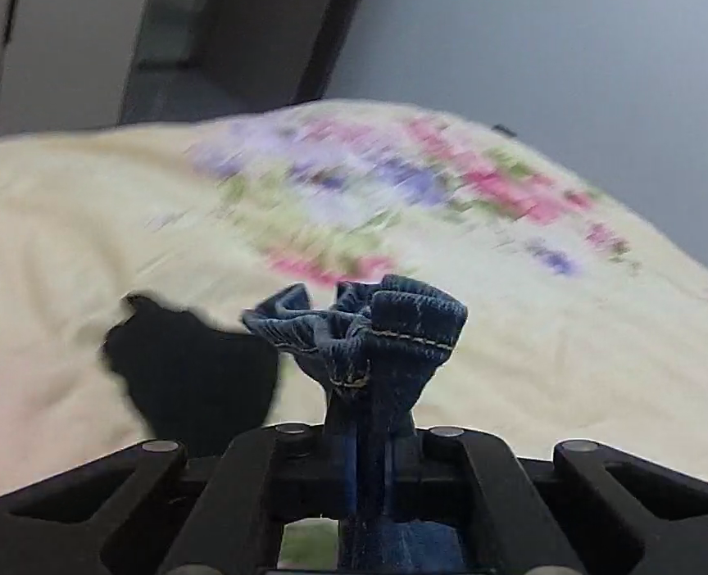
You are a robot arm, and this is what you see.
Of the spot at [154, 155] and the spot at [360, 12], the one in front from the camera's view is the spot at [154, 155].
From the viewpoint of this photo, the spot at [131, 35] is 1553 millimetres away.
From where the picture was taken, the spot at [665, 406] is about 521 millimetres away.
